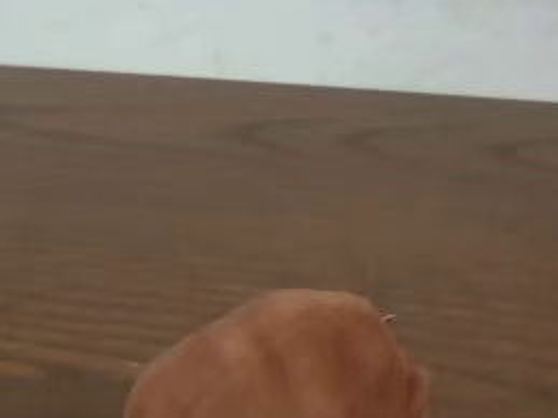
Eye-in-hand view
Would you say the spot at (x=509, y=42) lies more than 50 inches from where the camera is?
=> no
Would you say the spot at (x=259, y=199) lies more than 8 inches from where the camera is?
=> yes
Would you say the spot at (x=270, y=54) lies more than 9.6 inches from where the camera is?
=> yes
Would you say the spot at (x=250, y=233) lies more than 7 inches from where the camera is?
=> yes
Would you say the spot at (x=255, y=391) lies more than 20 inches from where the camera is?
=> no
Would you say the spot at (x=238, y=171) lies more than 10 inches from where the camera is?
=> yes
What is the direct line distance between the spot at (x=238, y=171) and the spot at (x=509, y=42)?
=> 10 inches
